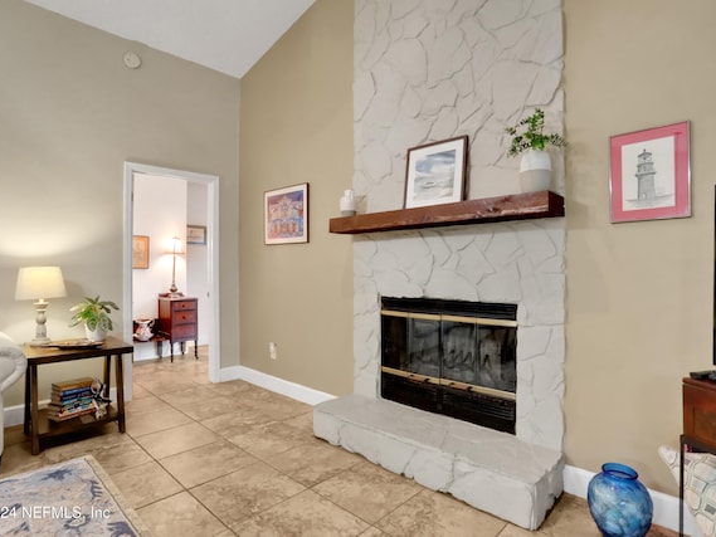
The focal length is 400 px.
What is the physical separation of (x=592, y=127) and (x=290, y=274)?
271cm

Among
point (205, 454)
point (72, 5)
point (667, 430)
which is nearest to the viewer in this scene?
point (667, 430)

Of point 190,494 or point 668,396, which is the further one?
point 190,494

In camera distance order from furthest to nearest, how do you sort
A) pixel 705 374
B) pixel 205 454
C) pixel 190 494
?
pixel 205 454 > pixel 190 494 > pixel 705 374

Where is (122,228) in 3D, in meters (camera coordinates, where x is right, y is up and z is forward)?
(-2.13, 0.36, 3.73)

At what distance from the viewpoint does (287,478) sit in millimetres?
2346

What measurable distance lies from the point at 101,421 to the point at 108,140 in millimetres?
2363

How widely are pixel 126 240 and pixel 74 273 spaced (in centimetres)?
48

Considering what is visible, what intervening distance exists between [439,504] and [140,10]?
4305mm

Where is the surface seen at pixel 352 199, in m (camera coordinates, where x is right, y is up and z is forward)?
(-0.03, 0.52, 3.04)

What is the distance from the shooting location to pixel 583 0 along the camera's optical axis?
208cm

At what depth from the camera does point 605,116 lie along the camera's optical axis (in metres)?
2.00

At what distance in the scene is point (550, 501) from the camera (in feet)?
6.48

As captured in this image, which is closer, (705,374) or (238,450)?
(705,374)

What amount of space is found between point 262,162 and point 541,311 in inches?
122

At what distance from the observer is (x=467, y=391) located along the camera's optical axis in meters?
2.56

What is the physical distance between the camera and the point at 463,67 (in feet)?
8.43

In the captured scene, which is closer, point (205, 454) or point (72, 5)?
point (205, 454)

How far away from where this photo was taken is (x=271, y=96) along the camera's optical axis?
405 centimetres

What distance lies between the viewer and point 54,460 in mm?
2608

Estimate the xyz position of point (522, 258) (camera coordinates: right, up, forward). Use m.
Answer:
(0.97, 0.06, 2.31)

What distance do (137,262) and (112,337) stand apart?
7.24ft

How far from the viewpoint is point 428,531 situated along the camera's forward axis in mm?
1855
